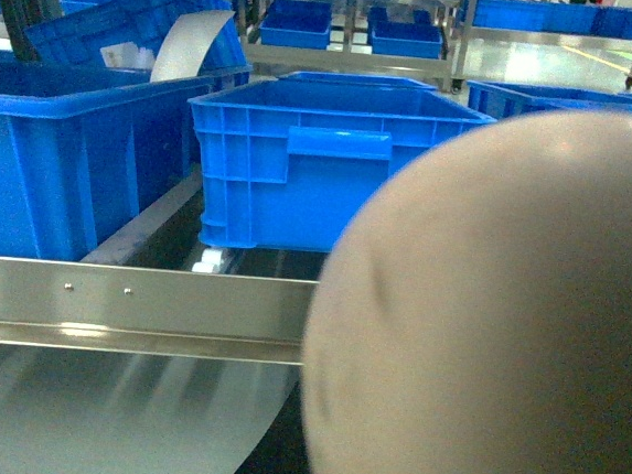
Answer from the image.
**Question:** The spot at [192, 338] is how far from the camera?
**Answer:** 17.9 inches.

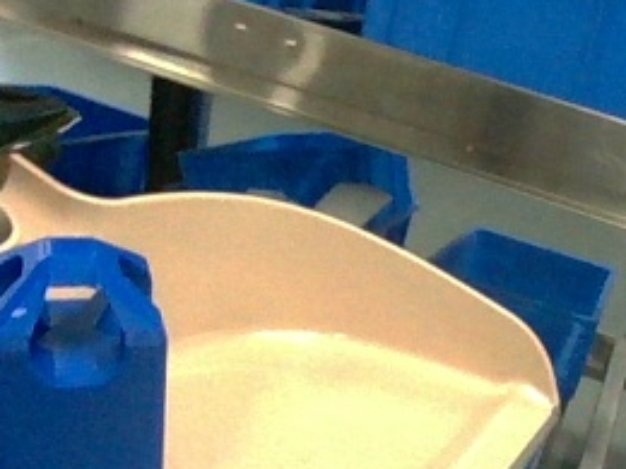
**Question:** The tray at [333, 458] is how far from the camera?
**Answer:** 13.9 inches.

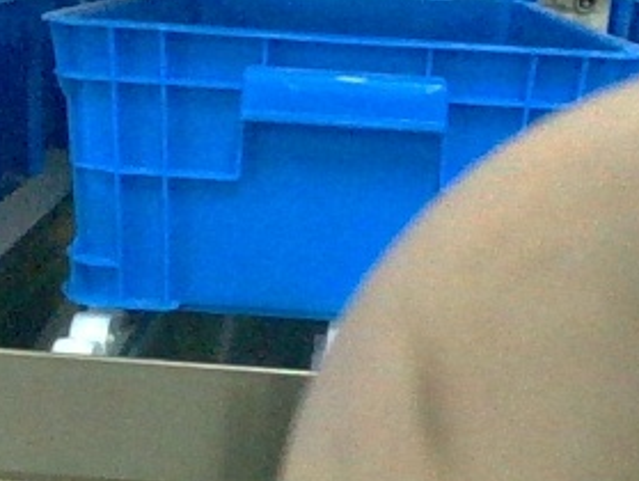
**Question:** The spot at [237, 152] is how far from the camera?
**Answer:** 20.0 inches.

